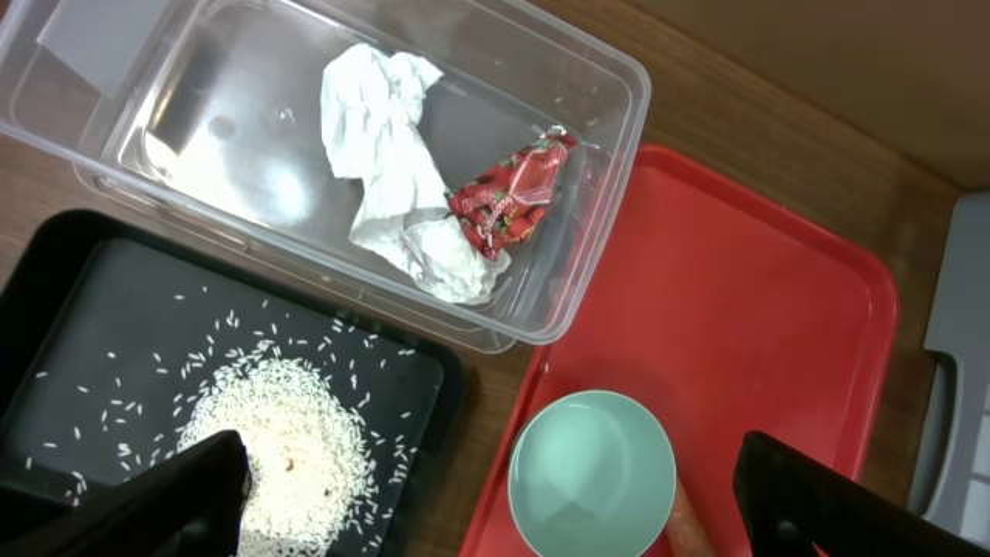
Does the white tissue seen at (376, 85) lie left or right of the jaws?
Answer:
left
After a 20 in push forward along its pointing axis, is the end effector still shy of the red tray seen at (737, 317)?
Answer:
No
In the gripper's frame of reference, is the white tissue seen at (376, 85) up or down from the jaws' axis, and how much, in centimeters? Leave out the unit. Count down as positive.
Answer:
-4.1
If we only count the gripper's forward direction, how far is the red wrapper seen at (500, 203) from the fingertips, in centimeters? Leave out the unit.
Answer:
27.4
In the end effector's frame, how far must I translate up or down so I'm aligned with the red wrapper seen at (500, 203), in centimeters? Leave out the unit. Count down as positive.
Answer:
+3.7
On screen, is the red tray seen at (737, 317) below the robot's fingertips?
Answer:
No
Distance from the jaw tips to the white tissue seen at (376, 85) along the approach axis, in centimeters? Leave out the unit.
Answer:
28.6
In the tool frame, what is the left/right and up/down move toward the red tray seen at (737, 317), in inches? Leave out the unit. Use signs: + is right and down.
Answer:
[+8.0, +5.6]
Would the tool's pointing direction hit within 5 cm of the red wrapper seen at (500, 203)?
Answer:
Yes
